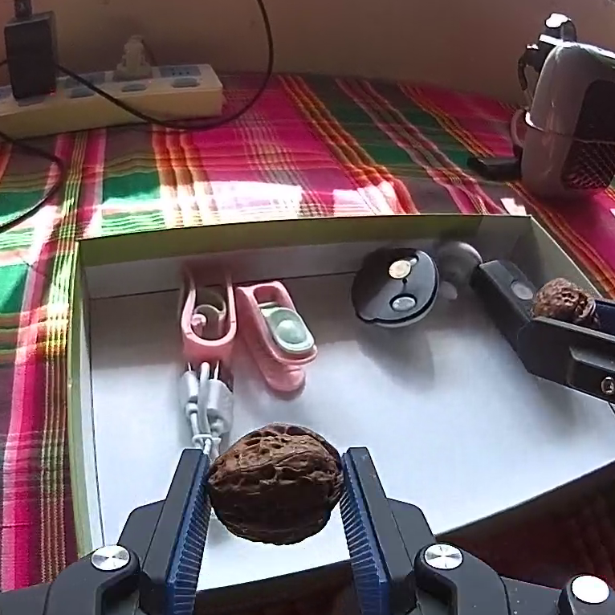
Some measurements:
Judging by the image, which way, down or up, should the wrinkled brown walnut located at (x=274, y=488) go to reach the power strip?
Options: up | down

up

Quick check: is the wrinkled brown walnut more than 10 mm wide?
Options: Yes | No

Yes

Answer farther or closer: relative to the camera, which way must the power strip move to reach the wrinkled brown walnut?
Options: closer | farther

closer

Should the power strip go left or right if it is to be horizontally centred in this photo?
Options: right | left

right

